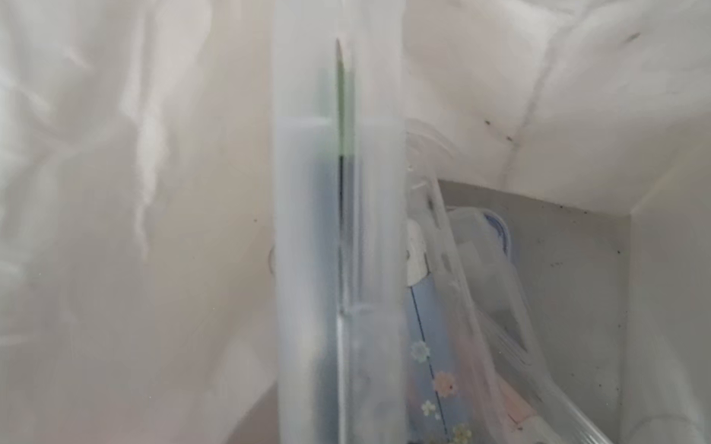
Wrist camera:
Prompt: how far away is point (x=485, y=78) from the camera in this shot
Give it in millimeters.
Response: Approximately 114 mm

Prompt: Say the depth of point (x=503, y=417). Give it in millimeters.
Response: Approximately 137 mm

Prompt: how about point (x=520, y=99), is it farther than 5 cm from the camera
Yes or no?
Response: Yes

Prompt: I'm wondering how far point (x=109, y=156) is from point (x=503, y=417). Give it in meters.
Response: Approximately 0.111 m

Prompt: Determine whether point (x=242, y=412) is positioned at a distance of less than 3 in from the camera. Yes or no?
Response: No

